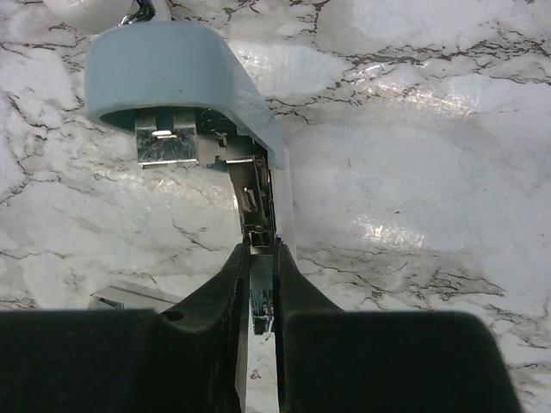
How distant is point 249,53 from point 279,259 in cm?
10.1

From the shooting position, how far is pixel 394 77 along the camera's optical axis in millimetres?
157

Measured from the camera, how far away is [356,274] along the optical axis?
0.616 feet

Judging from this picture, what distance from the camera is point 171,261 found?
0.199 m

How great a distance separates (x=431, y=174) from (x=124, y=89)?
14.9 cm

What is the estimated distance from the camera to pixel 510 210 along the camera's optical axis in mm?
168

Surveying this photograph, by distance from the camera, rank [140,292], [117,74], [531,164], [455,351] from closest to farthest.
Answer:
1. [455,351]
2. [117,74]
3. [531,164]
4. [140,292]

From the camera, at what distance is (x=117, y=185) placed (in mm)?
189

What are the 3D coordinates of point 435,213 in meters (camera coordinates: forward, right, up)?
(0.173, 0.081, -0.003)

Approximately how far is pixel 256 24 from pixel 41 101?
0.404ft

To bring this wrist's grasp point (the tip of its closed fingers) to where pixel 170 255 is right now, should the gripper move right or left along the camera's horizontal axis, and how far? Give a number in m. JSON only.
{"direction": "left", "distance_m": 0.057}

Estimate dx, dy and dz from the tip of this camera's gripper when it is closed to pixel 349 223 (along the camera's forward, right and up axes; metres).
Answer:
(0.031, 0.044, 0.012)

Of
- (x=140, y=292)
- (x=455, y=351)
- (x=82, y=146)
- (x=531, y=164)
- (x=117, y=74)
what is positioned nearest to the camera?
(x=455, y=351)

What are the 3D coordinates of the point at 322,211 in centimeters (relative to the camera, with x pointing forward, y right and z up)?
(18.0, 2.4, -0.2)

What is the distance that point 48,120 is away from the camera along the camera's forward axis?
0.183 m

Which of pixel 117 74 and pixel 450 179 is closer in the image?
pixel 117 74

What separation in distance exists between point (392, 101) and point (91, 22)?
0.424ft

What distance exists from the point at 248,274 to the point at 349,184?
8.5 cm

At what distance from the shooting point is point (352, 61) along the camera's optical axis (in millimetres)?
157

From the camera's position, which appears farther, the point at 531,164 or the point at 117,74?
the point at 531,164

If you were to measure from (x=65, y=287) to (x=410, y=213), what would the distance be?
0.704 ft

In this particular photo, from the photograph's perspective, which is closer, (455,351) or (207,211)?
(455,351)

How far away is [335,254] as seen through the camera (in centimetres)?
18.6

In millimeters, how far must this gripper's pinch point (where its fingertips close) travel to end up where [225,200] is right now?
48

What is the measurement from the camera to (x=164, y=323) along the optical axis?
0.041 metres

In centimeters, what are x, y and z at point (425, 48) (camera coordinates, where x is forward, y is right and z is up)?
(15.2, 6.7, 7.2)

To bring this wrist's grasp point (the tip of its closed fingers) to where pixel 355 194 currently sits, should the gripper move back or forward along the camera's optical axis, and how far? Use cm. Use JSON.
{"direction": "forward", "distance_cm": 2.6}
